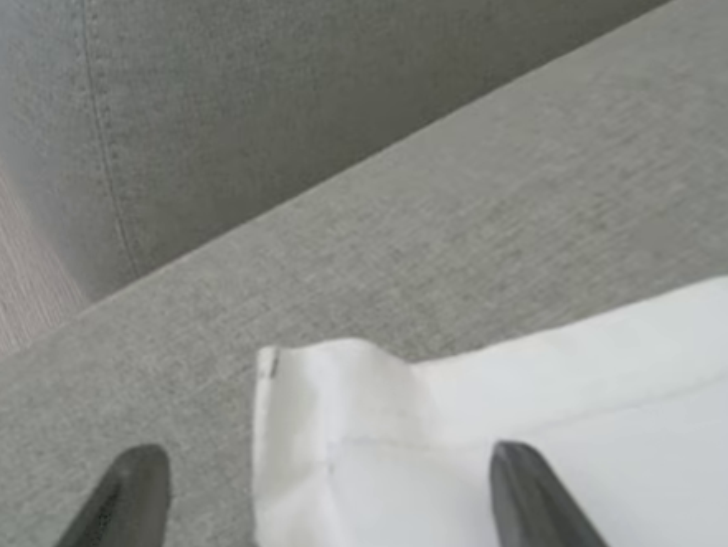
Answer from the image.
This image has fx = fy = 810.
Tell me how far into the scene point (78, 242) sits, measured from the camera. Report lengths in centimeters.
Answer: 35.4
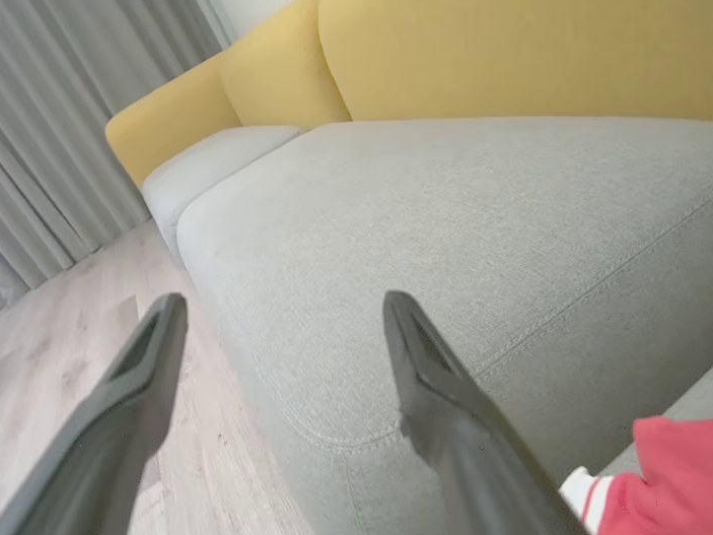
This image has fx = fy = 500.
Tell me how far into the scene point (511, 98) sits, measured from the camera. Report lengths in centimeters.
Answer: 84.7
